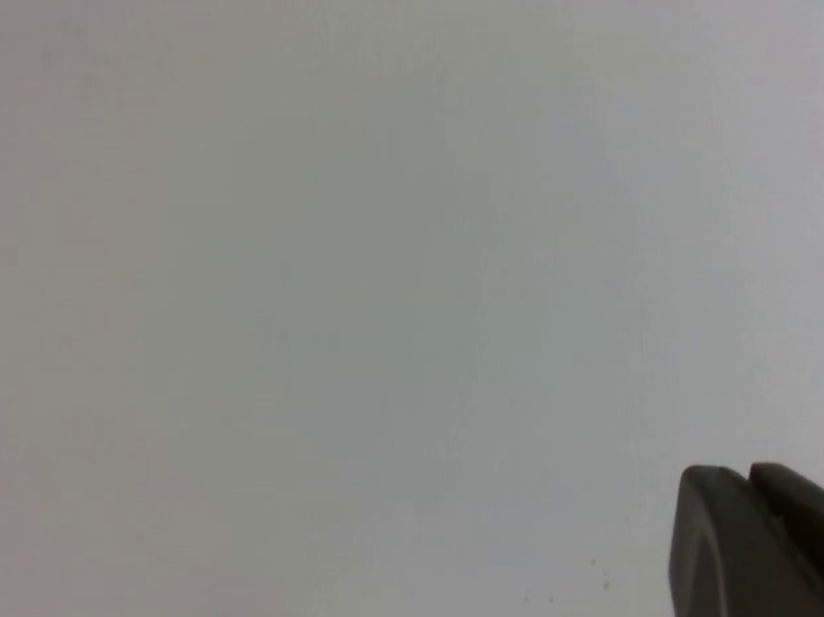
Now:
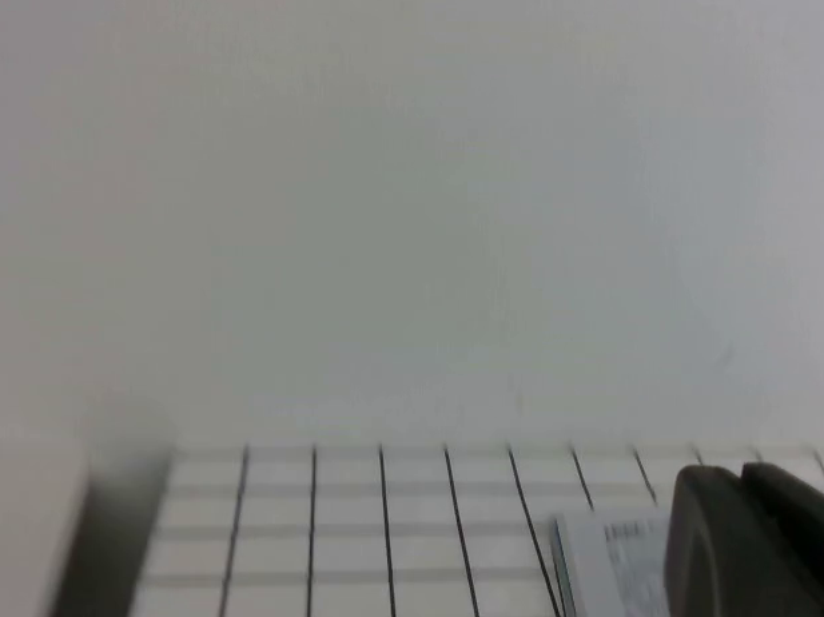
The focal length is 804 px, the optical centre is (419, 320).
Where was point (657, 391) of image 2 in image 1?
hidden
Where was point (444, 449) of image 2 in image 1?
out of view
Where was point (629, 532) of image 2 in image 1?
out of view
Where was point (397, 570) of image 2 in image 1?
out of view
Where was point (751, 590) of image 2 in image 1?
on the gripper
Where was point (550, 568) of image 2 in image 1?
out of view
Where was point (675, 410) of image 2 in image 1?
hidden
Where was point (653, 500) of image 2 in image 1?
out of view
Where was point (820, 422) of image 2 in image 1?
out of view
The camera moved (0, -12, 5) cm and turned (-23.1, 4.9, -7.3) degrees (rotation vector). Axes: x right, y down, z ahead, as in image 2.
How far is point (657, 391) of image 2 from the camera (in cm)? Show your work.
In image 1: hidden, so can't triangulate
Depth ≈ 64.0 cm
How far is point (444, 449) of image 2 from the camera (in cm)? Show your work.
In image 1: out of view, so can't triangulate
Depth ≈ 65.6 cm
